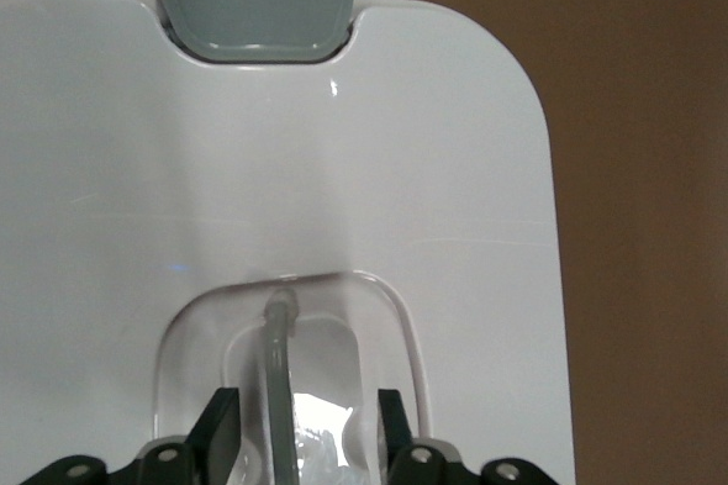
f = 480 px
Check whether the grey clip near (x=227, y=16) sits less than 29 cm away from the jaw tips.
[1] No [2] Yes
2
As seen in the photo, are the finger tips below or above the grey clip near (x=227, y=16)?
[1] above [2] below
2
